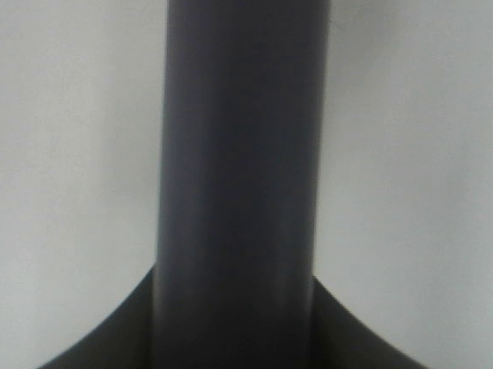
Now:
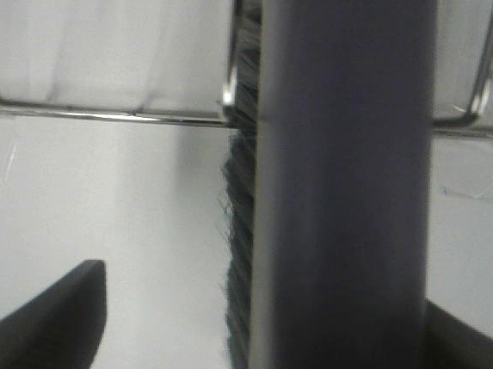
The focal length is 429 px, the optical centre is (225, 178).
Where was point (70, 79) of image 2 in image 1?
out of view
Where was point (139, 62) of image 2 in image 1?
out of view
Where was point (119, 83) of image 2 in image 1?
out of view
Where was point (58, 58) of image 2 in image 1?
out of view
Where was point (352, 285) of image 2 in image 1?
on the gripper
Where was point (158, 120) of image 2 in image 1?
out of view
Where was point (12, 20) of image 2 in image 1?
out of view
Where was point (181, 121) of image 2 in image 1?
out of view
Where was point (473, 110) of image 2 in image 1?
out of view
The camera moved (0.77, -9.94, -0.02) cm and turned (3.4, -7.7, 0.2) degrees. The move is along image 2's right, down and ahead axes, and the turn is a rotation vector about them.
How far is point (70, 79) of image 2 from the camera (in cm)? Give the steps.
Match in image 1: out of view, so can't triangulate
Estimated depth ≈ 17.5 cm
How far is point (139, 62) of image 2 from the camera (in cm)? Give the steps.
Match in image 1: out of view, so can't triangulate
Estimated depth ≈ 17.3 cm
